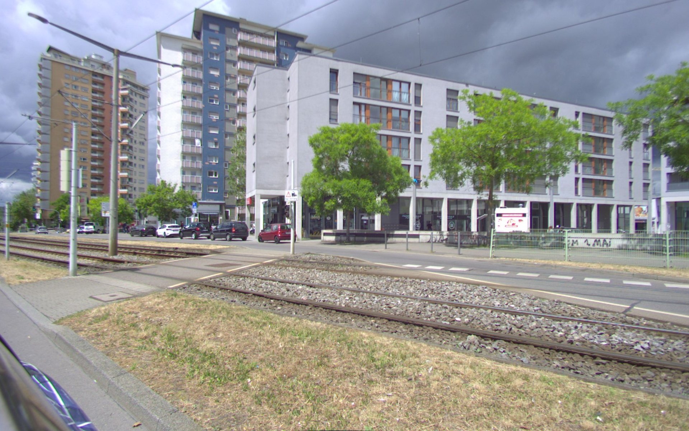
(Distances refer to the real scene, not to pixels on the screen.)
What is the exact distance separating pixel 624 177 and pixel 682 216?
27.3 feet

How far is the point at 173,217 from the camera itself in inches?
1771

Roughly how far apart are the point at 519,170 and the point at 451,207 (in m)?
30.2

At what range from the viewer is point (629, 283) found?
7768mm

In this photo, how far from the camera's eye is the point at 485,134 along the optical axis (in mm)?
15383

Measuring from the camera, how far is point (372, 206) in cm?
2160

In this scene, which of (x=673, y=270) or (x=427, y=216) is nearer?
(x=673, y=270)

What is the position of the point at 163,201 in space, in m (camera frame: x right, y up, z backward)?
(-22.35, 1.54, -45.61)

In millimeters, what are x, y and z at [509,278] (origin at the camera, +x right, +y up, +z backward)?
(3979, -1470, -8371)

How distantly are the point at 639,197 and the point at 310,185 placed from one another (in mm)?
52615

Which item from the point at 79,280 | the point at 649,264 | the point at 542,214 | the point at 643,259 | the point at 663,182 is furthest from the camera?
the point at 542,214

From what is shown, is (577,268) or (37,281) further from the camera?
(577,268)

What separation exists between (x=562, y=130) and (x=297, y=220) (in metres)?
22.1

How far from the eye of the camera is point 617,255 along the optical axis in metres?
13.2

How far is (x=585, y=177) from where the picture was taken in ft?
152

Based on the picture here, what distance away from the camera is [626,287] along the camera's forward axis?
282 inches

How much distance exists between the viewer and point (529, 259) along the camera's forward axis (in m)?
11.7

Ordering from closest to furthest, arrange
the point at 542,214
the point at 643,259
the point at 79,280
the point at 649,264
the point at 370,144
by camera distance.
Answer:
the point at 79,280 → the point at 649,264 → the point at 643,259 → the point at 370,144 → the point at 542,214

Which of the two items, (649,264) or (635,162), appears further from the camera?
(635,162)

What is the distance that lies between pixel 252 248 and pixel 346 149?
8.02 m

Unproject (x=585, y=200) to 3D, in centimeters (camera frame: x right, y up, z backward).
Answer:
(3185, 170, -4629)

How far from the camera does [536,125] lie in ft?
47.7

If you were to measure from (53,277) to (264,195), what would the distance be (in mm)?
29630
